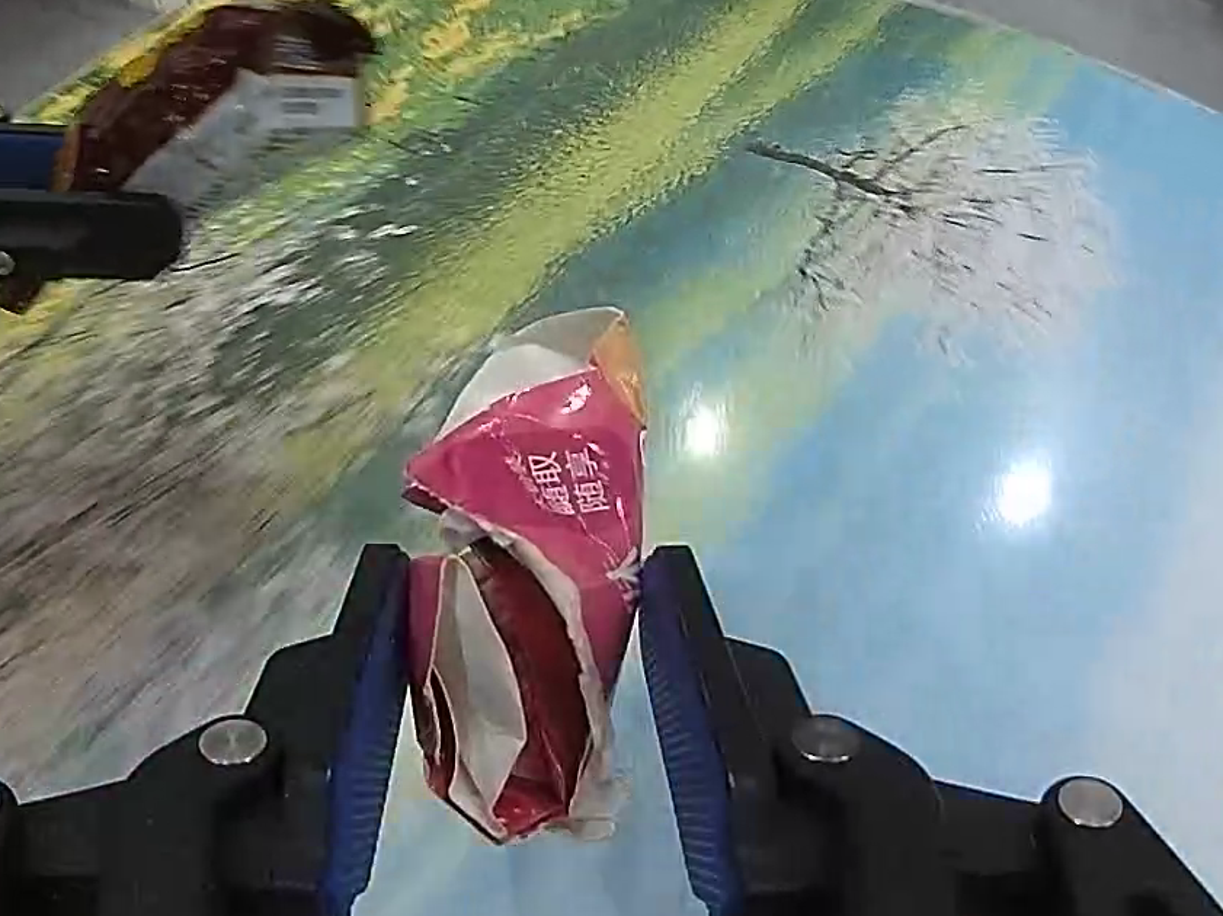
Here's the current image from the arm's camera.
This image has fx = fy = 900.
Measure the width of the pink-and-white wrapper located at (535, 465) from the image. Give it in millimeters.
Around 29mm
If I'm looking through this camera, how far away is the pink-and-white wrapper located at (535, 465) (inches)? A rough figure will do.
Around 5in
